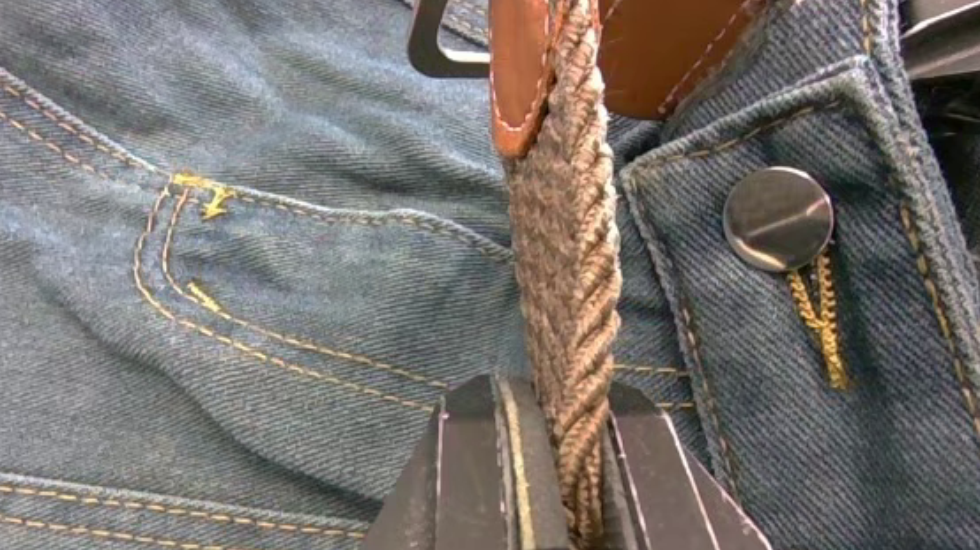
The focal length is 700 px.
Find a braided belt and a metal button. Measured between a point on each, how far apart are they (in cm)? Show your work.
Braided belt: pixel (559, 312), depth ≈ 7.4 cm
Metal button: pixel (780, 216), depth ≈ 9.9 cm
Difference in the image plane ≈ 3.8 cm
Depth difference = 9.9 - 7.4 = 2.5 cm
Straight-line distance = √(difference in the image plane² + depth difference²) = √(3.8² + 2.5²) = 4.5 cm
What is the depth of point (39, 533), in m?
0.11
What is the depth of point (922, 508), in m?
0.09
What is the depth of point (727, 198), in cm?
10.4
